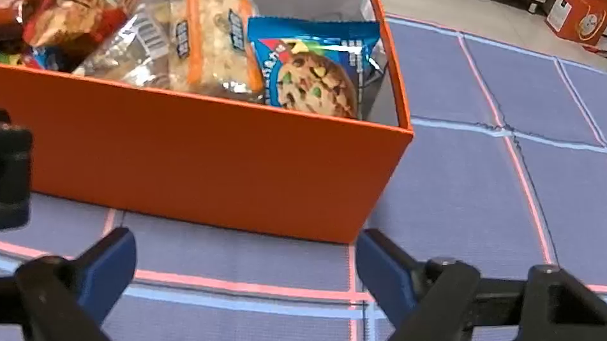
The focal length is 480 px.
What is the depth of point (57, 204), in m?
0.28
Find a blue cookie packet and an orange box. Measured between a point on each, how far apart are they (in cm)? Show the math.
Blue cookie packet: pixel (316, 67), depth ≈ 24.8 cm
Orange box: pixel (579, 15), depth ≈ 147.1 cm
Offset in the image plane ≈ 126.0 cm
Depth offset = 147.1 − 24.8 = 122.3 cm
Distance = √(offset in the image plane² + depth offset²) = √(126.0² + 122.3²) = 175.6 cm
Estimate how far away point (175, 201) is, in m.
0.27
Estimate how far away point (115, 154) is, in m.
0.25
